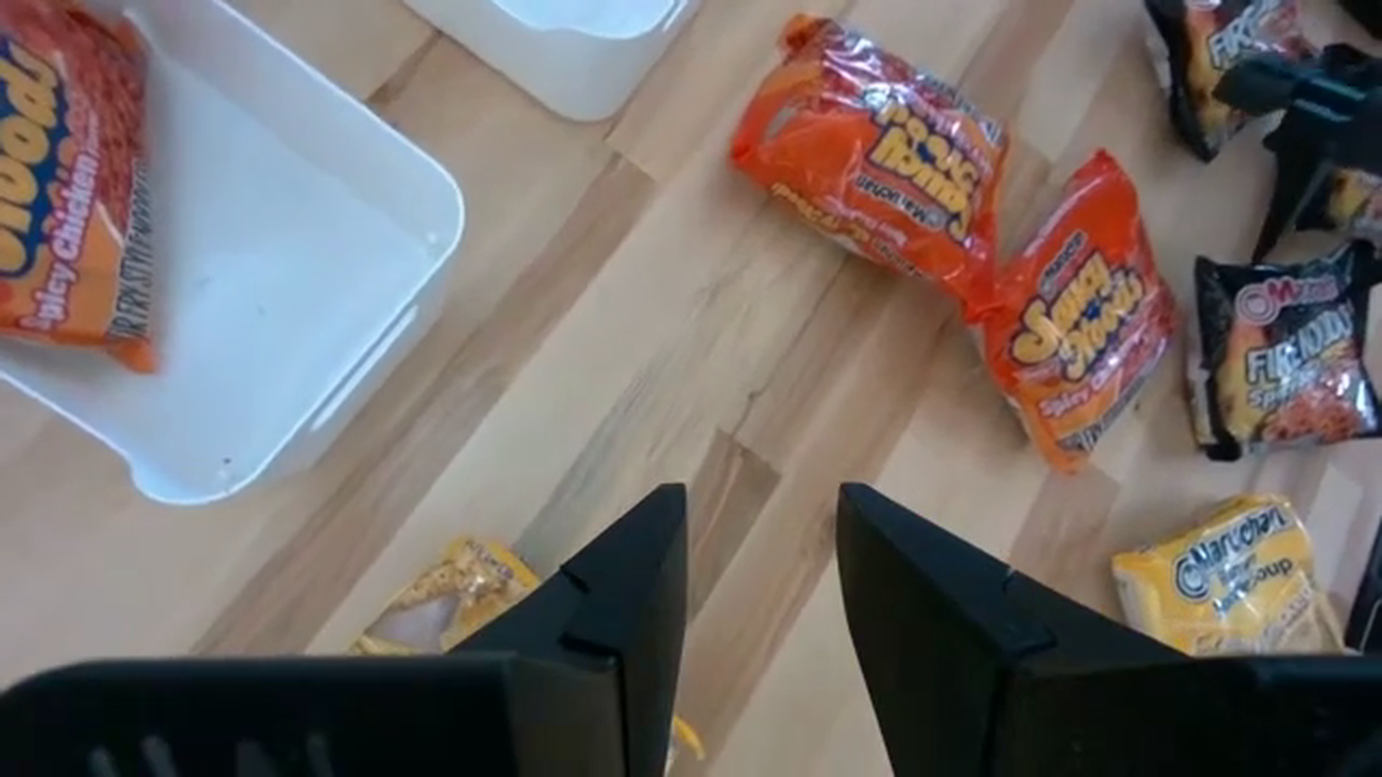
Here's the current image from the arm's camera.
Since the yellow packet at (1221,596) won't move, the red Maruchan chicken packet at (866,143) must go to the right in the image to meet it.
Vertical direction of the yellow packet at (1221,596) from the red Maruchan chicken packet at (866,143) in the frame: down
